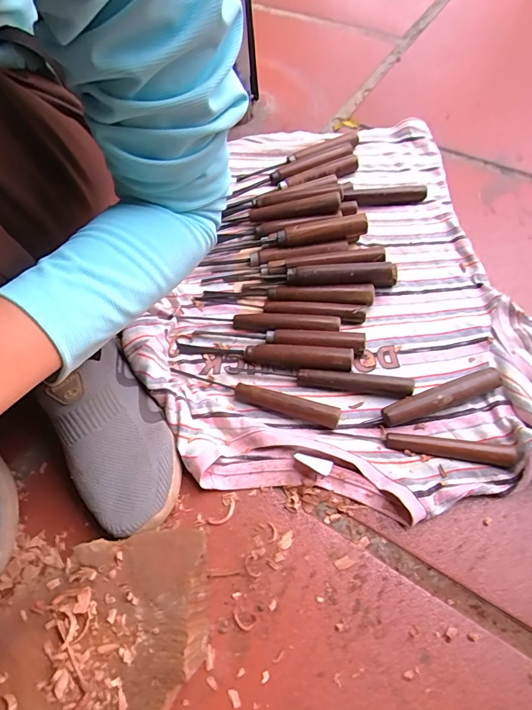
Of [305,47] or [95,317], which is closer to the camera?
[95,317]

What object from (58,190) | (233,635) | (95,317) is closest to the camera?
(95,317)

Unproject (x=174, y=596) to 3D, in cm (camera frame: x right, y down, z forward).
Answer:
(-5.8, 15.4, 25.9)

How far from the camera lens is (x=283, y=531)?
0.340m

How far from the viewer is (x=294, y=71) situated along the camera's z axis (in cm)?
78.9

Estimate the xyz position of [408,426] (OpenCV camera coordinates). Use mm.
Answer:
(132, 67, 379)

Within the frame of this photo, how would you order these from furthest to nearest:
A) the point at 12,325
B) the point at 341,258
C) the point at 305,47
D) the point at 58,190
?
the point at 305,47, the point at 341,258, the point at 58,190, the point at 12,325

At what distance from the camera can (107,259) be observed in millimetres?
228

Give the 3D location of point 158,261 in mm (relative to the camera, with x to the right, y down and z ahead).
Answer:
(-65, -57, 248)

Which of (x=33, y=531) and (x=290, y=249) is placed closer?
(x=33, y=531)

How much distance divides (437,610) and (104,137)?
39.5 cm

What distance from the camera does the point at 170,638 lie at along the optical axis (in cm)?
24.8

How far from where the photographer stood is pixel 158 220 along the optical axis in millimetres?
253

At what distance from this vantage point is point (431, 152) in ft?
1.915

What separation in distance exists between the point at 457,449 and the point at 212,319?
273 millimetres

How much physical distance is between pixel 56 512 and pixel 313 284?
0.327 meters

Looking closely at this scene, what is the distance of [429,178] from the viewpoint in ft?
1.840

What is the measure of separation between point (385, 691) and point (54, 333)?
0.324m

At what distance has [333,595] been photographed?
0.318m

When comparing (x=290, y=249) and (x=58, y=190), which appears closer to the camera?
(x=58, y=190)

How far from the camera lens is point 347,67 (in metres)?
0.752

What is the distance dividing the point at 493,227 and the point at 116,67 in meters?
0.532

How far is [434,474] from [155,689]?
0.839 feet
